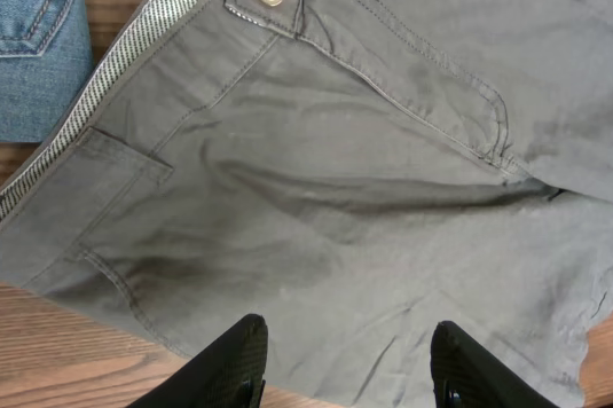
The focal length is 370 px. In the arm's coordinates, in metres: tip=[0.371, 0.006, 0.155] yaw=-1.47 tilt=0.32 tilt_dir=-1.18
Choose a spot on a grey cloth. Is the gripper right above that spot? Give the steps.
Grey cloth: pixel (313, 171)
Spot straight below the gripper: (274, 168)
Gap right in the picture ≈ 0.026 m
Gap up in the picture ≈ -0.004 m
Picture right, in the arm's axes = (cos(yaw), sin(yaw)) = (cos(-1.47), sin(-1.47)) = (0.101, -0.995)
Picture up, in the arm's axes = (-sin(yaw), cos(yaw)) = (0.995, 0.101)
Move = gap right × picture right + gap up × picture up = 0.026 × (0.101, -0.995) + (-0.004) × (0.995, 0.101) = (-0.001, -0.026) m
New position = tip + move = (0.371, 0.006) + (-0.001, -0.026) = (0.370, -0.020) m
Distance to move = √((-0.001)² + (-0.026)²) = 0.026 m
Lined up (within 0.02 m)? 0.026 ≥ 0.02, so no
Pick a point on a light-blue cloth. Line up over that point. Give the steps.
Light-blue cloth: pixel (38, 60)
Spot straight below the gripper: (274, 168)
Gap right in the picture ≈ -0.102 m
Gap up in the picture ≈ 0.066 m
Picture right, in the arm's axes = (cos(yaw), sin(yaw)) = (cos(-1.47), sin(-1.47)) = (0.101, -0.995)
Picture up, in the arm's axes = (-sin(yaw), cos(yaw)) = (0.995, 0.101)
Move = gap right × picture right + gap up × picture up = -0.102 × (0.101, -0.995) + 0.066 × (0.995, 0.101) = (0.055, 0.108) m
New position = tip + move = (0.371, 0.006) + (0.055, 0.108) = (0.426, 0.114) m
Distance to move = √(0.055² + 0.108²) = 0.121 m
Lined up before the move (within 0.02 m)? 0.121 ≥ 0.02, so no
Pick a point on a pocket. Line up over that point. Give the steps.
Pocket: pixel (23, 17)
Spot straight below the gripper: (274, 168)
Gap right in the picture ≈ -0.102 m
Gap up in the picture ≈ 0.082 m
Picture right, in the arm's axes = (cos(yaw), sin(yaw)) = (cos(-1.47), sin(-1.47)) = (0.101, -0.995)
Picture up, in the arm's axes = (-sin(yaw), cos(yaw)) = (0.995, 0.101)
Move = gap right × picture right + gap up × picture up = -0.102 × (0.101, -0.995) + 0.082 × (0.995, 0.101) = (0.071, 0.110) m
New position = tip + move = (0.371, 0.006) + (0.071, 0.110) = (0.442, 0.116) m
Distance to move = √(0.071² + 0.110²) = 0.131 m
Lined up before the move (within 0.02 m)? 0.131 ≥ 0.02, so no
